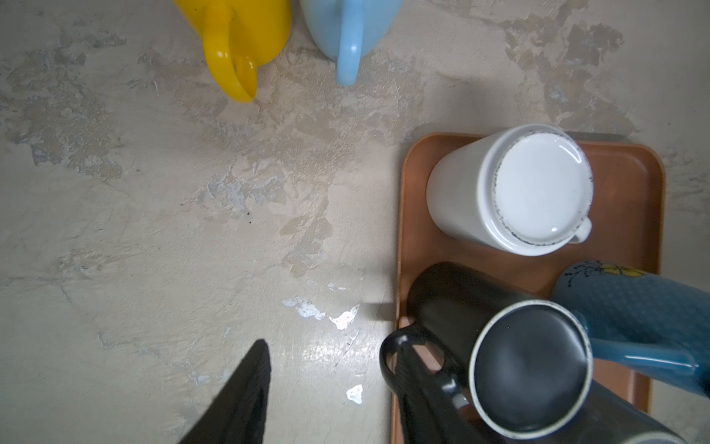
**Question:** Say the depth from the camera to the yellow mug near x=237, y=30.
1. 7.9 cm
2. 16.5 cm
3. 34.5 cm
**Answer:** 2

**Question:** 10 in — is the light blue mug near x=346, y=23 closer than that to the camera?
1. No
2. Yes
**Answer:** 2

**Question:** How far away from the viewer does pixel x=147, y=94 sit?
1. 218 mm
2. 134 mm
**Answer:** 1

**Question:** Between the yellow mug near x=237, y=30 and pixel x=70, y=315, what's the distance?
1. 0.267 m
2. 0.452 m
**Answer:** 1

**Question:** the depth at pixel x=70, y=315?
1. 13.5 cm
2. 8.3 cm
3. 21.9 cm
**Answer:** 3

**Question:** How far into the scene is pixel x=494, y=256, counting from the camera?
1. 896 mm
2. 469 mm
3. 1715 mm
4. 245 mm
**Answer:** 4

